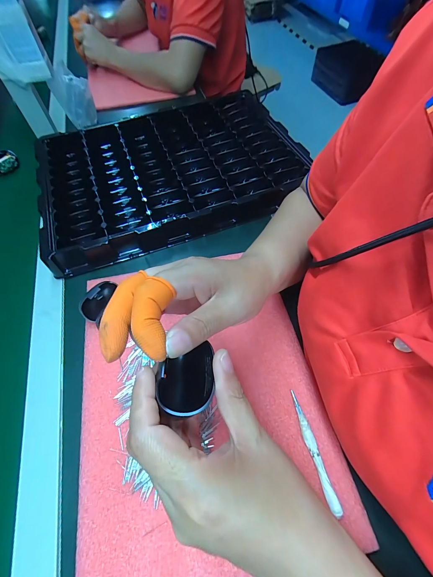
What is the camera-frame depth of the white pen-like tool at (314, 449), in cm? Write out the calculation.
Edges: (291, 392), (340, 519)
Real size across the view ~ 13.7 cm
Apparent size = sqrt((340 - 291)**2 + (519 - 392)**2) = 136 px
Focal length ~ 270 px
Depth = focal length * real size / apparent size = 270 * 13.7 / 136 = 27.2 cm
